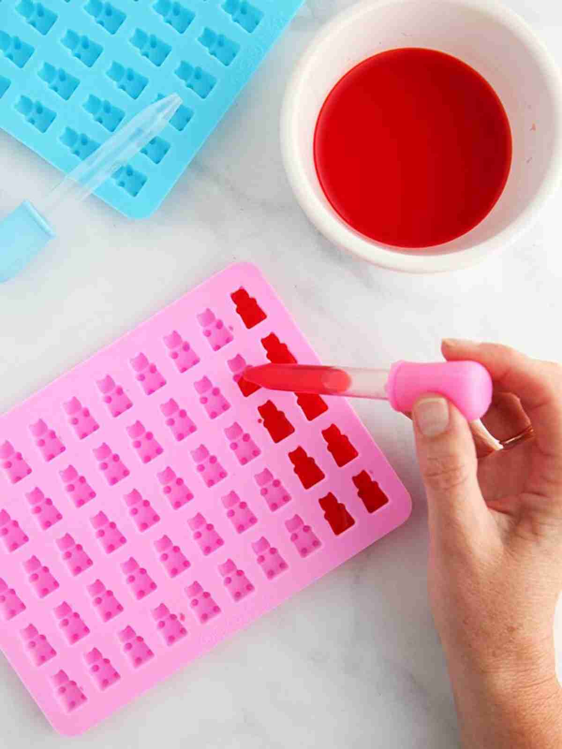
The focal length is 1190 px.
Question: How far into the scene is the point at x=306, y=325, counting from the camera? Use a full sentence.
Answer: The depth of the point at x=306, y=325 is 58.7 cm.

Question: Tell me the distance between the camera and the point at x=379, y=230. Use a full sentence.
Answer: Along the camera's viewing axis, the point at x=379, y=230 is 54.6 cm out.

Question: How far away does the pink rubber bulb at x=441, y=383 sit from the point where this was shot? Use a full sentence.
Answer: The pink rubber bulb at x=441, y=383 is at a depth of 46.2 cm.

